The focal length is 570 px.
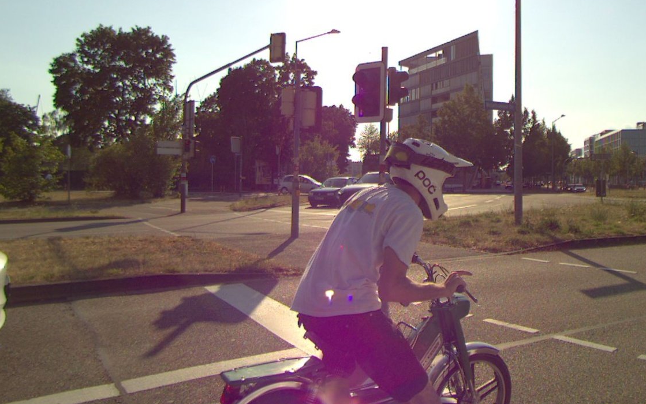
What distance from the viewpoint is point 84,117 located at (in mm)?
77140

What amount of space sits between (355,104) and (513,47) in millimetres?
6228

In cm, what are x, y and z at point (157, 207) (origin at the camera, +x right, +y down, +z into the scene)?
(-714, 18, 2503)

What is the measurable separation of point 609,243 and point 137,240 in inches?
345

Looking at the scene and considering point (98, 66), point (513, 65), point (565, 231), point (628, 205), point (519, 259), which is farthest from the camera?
point (98, 66)

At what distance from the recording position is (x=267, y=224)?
14926 millimetres

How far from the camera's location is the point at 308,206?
7.96ft

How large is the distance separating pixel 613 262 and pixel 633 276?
114 cm

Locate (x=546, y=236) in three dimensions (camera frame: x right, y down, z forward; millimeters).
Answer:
(4351, 650, 10913)

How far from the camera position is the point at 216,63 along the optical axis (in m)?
21.9

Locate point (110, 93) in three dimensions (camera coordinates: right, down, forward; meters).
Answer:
(-25.54, -12.67, 69.14)

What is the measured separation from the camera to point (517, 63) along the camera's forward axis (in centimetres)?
1386

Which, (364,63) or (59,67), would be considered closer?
(364,63)

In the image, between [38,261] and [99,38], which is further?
[99,38]

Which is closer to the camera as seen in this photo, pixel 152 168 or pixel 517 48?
pixel 517 48

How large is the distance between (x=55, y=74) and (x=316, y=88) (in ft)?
219

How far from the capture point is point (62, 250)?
356 inches

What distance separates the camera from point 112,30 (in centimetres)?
7229

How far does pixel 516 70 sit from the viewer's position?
45.7 feet

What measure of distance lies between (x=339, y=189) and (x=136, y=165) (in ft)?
100

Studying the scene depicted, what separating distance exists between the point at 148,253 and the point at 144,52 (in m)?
65.9

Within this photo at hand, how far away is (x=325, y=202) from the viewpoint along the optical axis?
2.44 metres

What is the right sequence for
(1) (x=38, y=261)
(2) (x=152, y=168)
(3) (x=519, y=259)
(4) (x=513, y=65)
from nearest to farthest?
(1) (x=38, y=261) < (3) (x=519, y=259) < (4) (x=513, y=65) < (2) (x=152, y=168)
